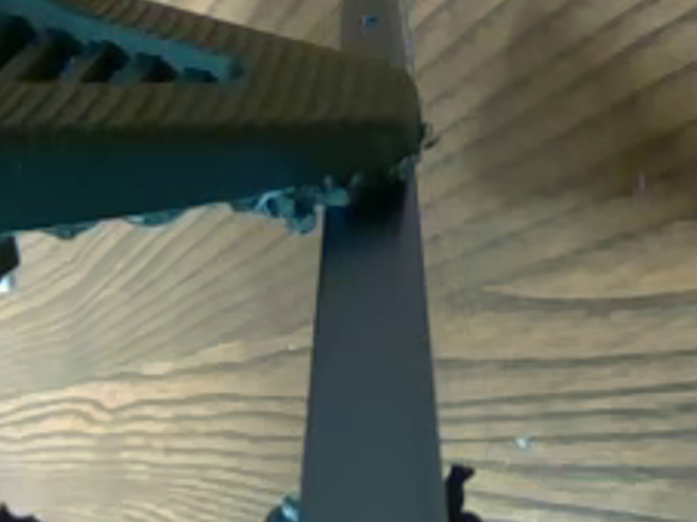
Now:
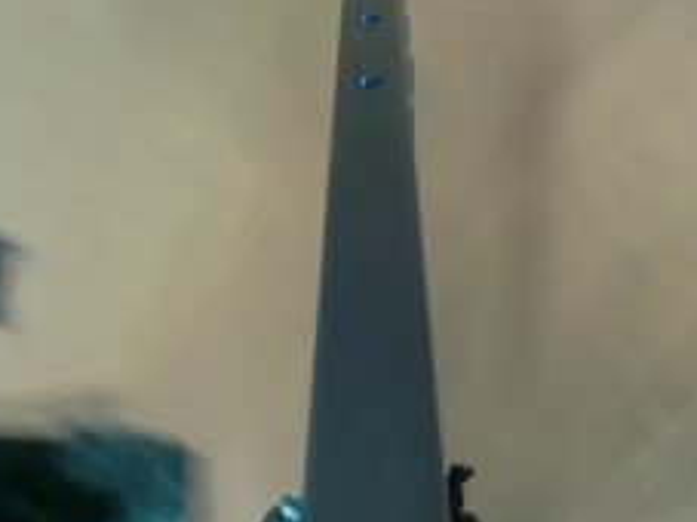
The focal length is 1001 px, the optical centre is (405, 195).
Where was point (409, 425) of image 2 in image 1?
on the gripper
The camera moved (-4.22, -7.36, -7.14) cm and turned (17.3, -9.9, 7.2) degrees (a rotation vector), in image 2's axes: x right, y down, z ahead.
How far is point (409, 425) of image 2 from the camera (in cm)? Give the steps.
Match in image 1: it moves with the camera, so can't triangulate
Estimated depth ≈ 7.9 cm
